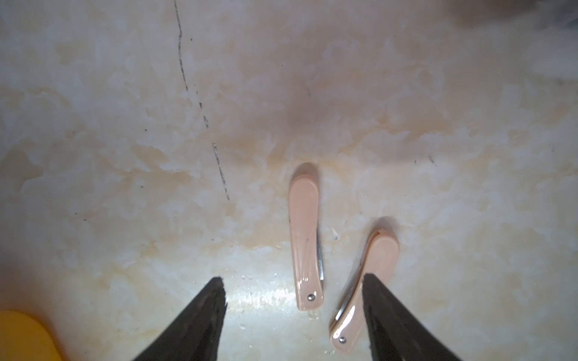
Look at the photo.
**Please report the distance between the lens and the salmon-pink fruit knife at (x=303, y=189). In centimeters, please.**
15 centimeters

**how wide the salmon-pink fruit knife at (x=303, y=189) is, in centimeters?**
2 centimeters

